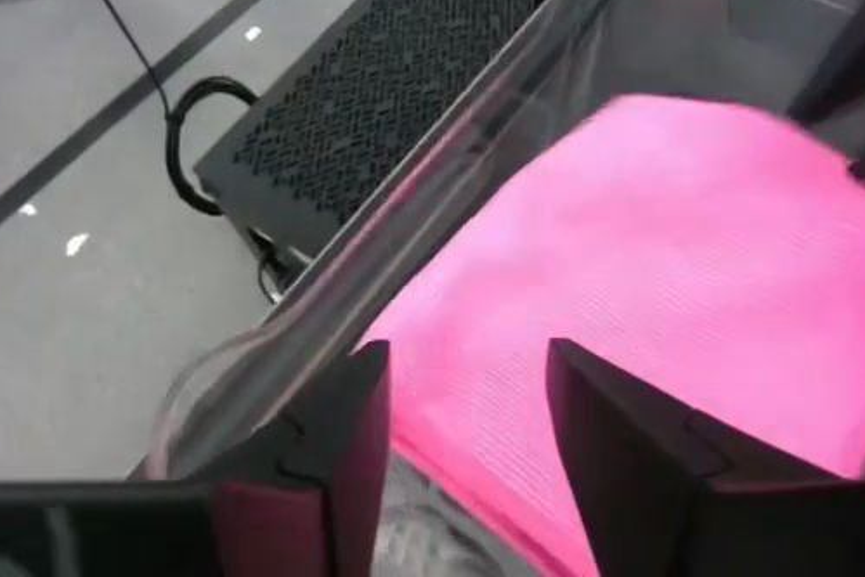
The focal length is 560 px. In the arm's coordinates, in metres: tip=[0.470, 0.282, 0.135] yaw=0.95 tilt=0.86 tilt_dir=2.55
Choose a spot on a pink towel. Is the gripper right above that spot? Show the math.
Pink towel: at (683, 245)
Where the gripper would land: (463, 440)
Error right in the image: about 0.074 m
Error up in the image: about 0.059 m
Image right, in the arm's axes = (cos(yaw), sin(yaw)) = (cos(0.95), sin(0.95)) = (0.582, 0.813)
Image up, in the arm's axes = (-sin(yaw), cos(yaw)) = (-0.813, 0.582)
Move = error right * image right + error up * image up = 0.074 * (0.582, 0.813) + 0.059 * (-0.813, 0.582) = (-0.005, 0.094) m
Goal = tip + move = (0.470, 0.282) + (-0.005, 0.094) = (0.465, 0.376) m
Distance to move = sqrt((-0.005)^2 + 0.094^2) = 0.094 m
Lined up (within 0.02 m)? 0.094 >= 0.02, so no
